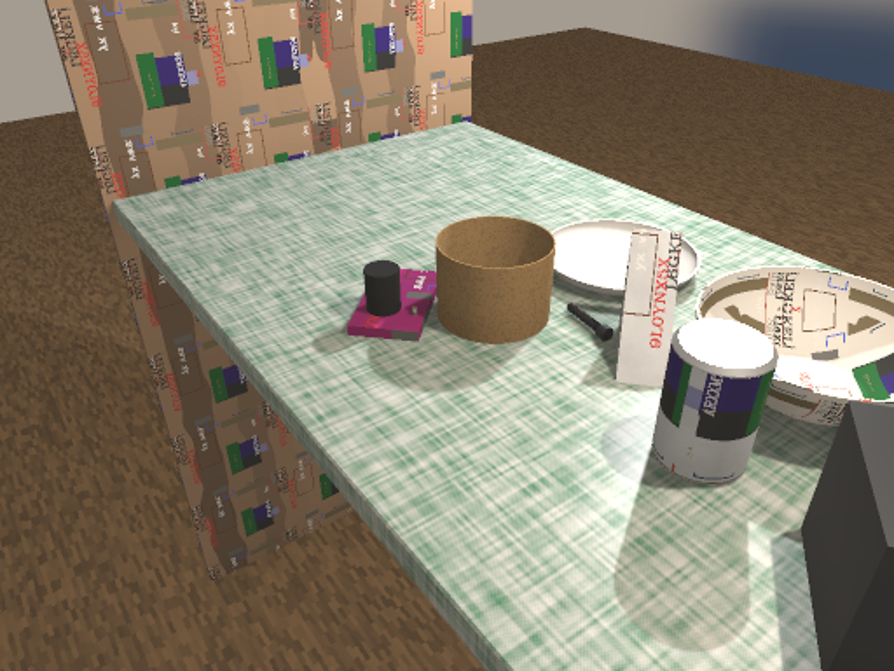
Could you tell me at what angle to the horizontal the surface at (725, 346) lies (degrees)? 0 degrees
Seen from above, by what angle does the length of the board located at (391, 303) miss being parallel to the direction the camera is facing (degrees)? 10 degrees
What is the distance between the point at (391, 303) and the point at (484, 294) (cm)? 10.3 centimetres
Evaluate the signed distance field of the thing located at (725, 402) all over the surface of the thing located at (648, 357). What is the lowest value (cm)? 5.3 centimetres
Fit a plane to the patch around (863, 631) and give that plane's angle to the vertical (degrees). 0 degrees
